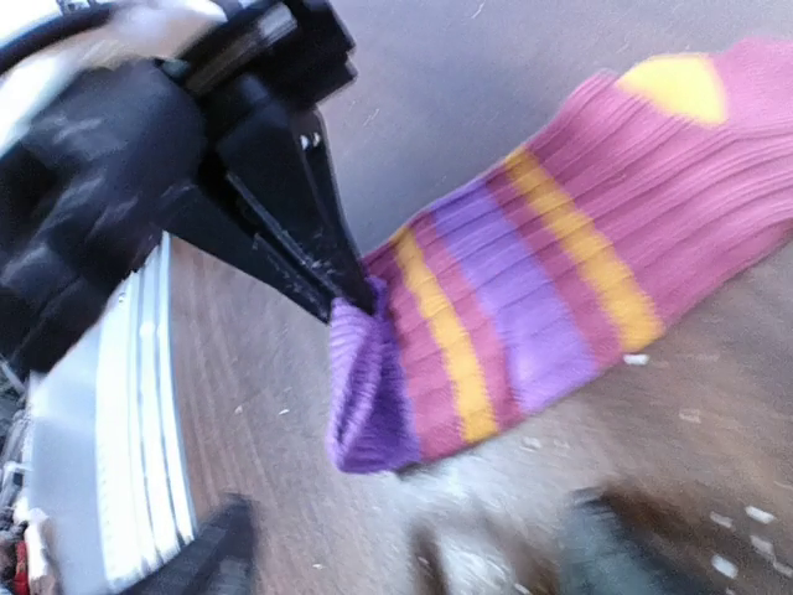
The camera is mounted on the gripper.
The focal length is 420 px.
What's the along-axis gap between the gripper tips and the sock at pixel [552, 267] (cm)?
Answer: Around 5 cm forward.
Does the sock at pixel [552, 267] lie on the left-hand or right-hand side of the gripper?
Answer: right
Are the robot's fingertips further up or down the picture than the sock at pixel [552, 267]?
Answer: In the picture, the robot's fingertips appear further down.
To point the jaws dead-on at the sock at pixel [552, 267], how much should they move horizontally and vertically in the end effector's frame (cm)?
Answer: You'd move 4 cm right and 5 cm up.
